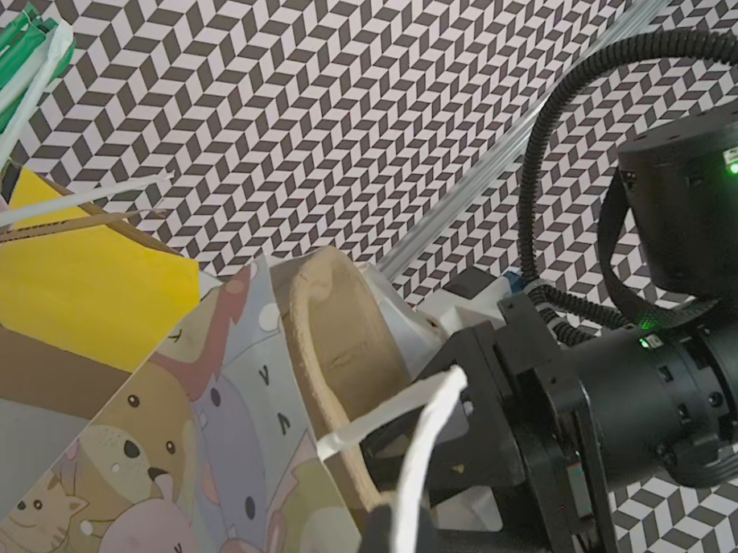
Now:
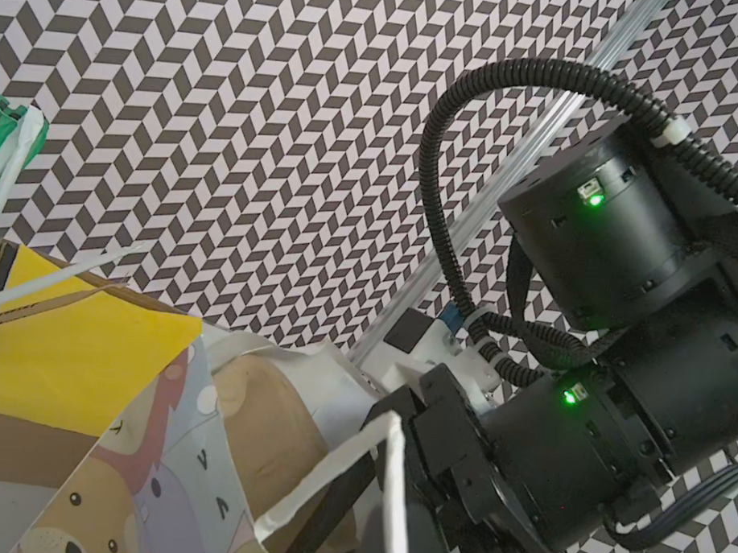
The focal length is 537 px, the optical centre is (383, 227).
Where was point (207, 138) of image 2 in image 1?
[214, 79]
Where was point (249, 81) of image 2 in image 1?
[261, 27]
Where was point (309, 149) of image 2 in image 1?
[314, 104]
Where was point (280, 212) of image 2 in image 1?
[279, 164]
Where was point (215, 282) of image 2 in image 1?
[206, 229]
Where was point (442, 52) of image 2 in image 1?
[454, 22]
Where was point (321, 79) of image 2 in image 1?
[334, 33]
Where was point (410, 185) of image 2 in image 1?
[408, 151]
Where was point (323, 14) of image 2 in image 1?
out of view
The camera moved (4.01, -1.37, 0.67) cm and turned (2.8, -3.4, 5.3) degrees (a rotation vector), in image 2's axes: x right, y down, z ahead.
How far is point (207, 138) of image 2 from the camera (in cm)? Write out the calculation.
In image 1: (214, 79)
Lens distortion: small, but non-square pixels can throw off triangulation
Depth ≈ 68.2 cm
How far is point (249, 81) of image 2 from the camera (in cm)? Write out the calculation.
In image 1: (261, 27)
Lens distortion: small, but non-square pixels can throw off triangulation
Depth ≈ 67.4 cm
